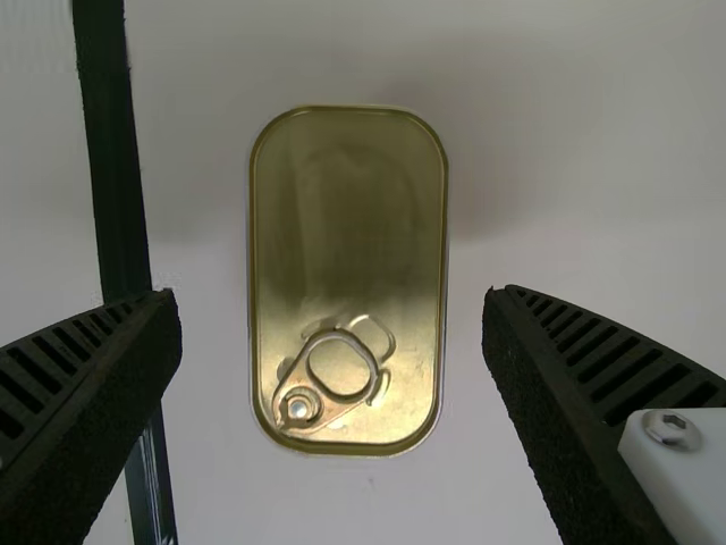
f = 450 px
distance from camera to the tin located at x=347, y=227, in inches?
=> approx. 4.8in
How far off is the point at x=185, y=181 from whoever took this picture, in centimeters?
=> approx. 16.8cm
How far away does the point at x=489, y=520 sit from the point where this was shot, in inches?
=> approx. 7.3in
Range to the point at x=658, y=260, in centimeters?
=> approx. 17.2cm
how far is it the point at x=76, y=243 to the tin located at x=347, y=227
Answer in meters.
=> approx. 0.117m
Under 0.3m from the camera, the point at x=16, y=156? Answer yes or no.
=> yes
